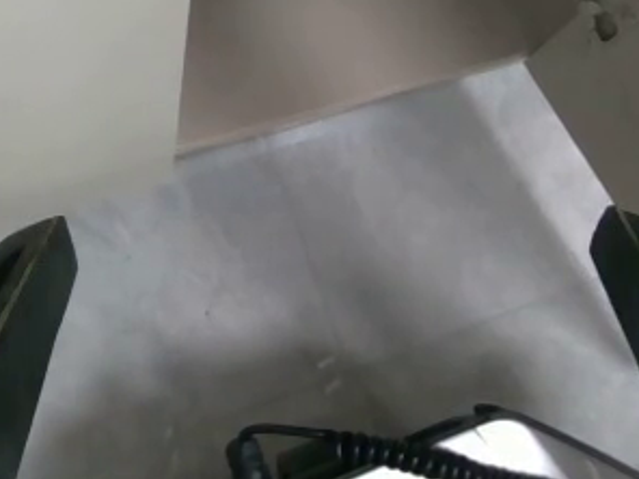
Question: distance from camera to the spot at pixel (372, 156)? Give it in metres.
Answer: 0.780

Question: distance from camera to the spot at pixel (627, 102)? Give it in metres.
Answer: 0.640

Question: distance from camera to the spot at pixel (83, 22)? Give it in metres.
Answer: 0.334

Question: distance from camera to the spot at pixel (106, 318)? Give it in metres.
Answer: 0.676

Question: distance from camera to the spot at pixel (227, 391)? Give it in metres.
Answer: 0.690

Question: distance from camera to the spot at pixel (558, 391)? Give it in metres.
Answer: 0.767

